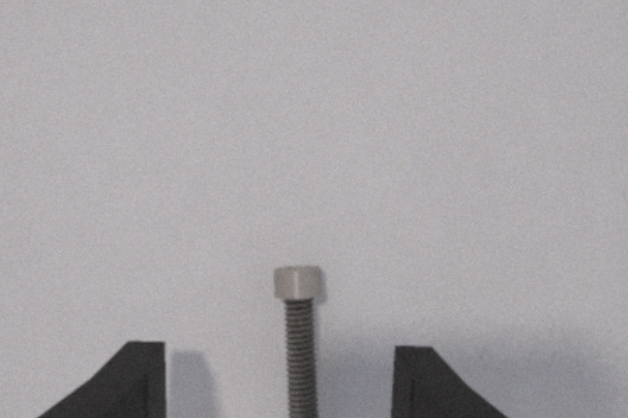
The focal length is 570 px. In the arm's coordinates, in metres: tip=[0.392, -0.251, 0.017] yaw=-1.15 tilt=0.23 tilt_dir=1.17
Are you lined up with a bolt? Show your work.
Bolt: pixel (300, 360)
Spot straight below the gripper: (289, 370)
Error right in the picture: about 0.004 m
Error up in the picture: about 0.005 m
Picture right, in the arm's axes = (cos(yaw), sin(yaw)) = (cos(-1.15), sin(-1.15)) = (0.408, -0.913)
Picture up, in the arm's axes = (-sin(yaw), cos(yaw)) = (0.913, 0.408)
Move = error right * picture right + error up * picture up = 0.004 * (0.408, -0.913) + 0.005 * (0.913, 0.408) = (0.006, -0.002) m
Goal = tip + move = (0.392, -0.251) + (0.006, -0.002) = (0.398, -0.253) m
Distance to move = sqrt(0.006^2 + (-0.002)^2) = 0.006 m
Lined up (within 0.02 m)? 0.006 < 0.02, so yes
